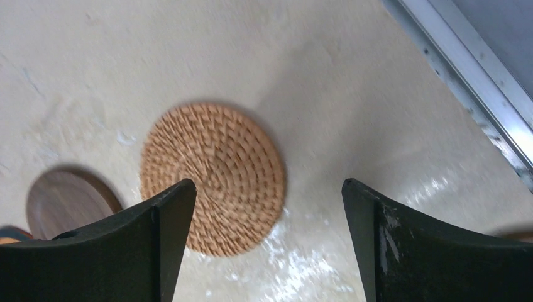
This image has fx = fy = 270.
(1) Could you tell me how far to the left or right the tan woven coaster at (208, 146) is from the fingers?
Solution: left: 37 millimetres
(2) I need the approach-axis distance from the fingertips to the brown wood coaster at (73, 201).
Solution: 17 millimetres
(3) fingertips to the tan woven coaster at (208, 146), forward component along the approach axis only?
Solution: 28 millimetres
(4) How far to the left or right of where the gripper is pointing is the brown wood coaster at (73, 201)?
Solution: left: 145 millimetres
